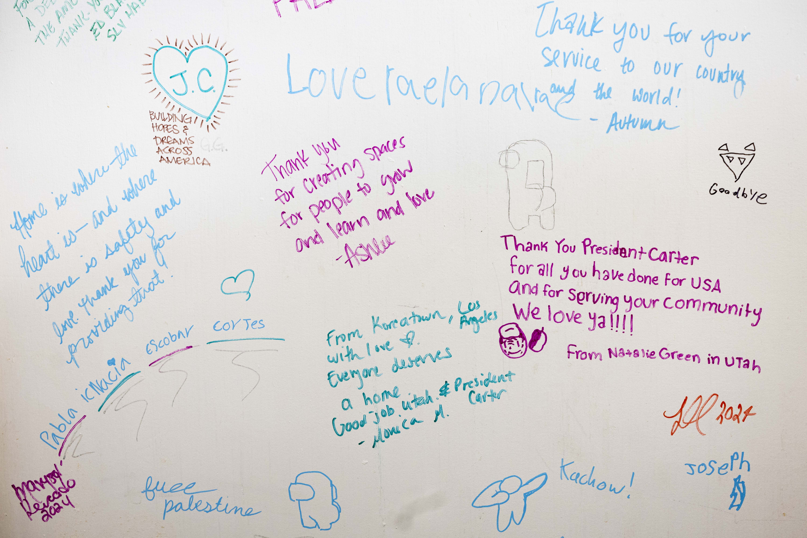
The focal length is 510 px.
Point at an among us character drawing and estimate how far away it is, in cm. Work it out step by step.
Pixel: (529, 183)
Edges: (524, 140), (541, 227)
Size in the image = sqrt((541 - 524)^2 + (227 - 140)^2) = 89 px
Real size ≈ 15.5 cm
Depth = focal length * real size / size in the image = 510 * 15.5 / 89 = 88.8 cm
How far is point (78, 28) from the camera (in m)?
0.907
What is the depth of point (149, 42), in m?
0.903
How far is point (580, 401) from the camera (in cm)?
92.2
